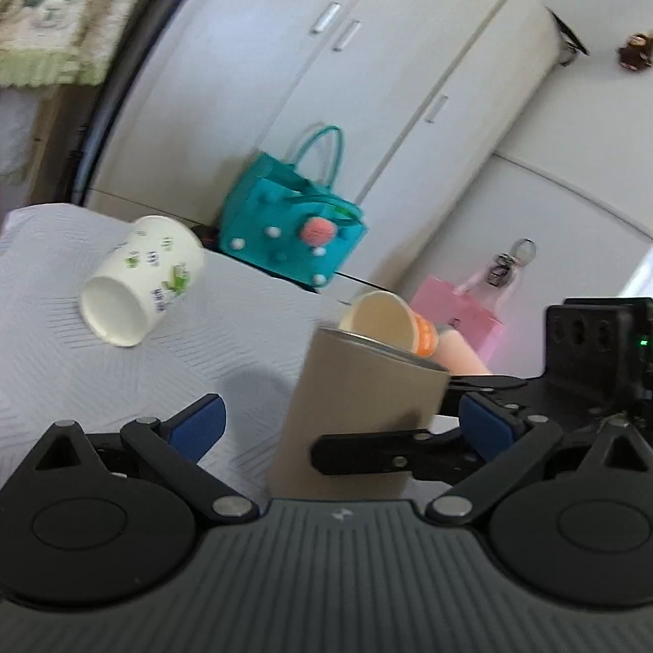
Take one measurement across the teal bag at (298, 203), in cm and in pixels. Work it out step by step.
Physical span ~ 30.1 cm
Opposite edges: (249, 166), (355, 246)
Span in pixels = sqrt((355 - 249)**2 + (246 - 166)**2) = 133 px
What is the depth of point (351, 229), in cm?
82.3
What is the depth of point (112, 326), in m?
0.204
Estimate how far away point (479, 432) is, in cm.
11.9
